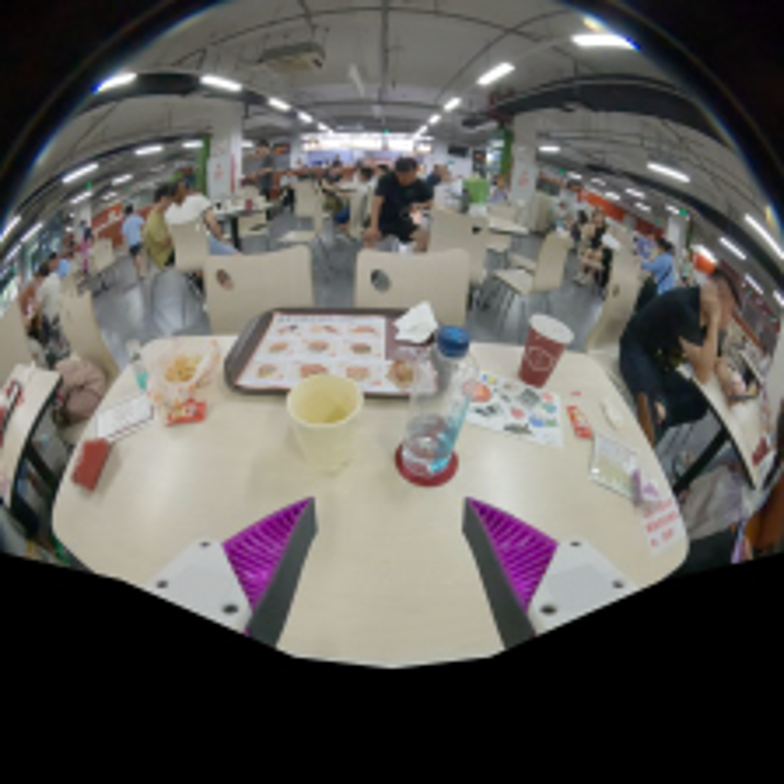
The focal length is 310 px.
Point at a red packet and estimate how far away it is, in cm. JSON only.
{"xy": [582, 425], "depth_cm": 49.6}
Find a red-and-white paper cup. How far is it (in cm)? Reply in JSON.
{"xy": [547, 337], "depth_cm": 49.3}
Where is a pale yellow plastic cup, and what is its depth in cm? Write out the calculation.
Position in the image: (323, 411)
Opposite edges: (325, 376), (325, 467)
Size in the image = 467 - 376 = 91 px
Real size ≈ 11.8 cm
Depth = focal length × real size / size in the image = 310 × 11.8 / 91 = 40.2 cm
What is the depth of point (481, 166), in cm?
581.6
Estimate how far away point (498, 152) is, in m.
5.132
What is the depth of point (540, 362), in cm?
53.0
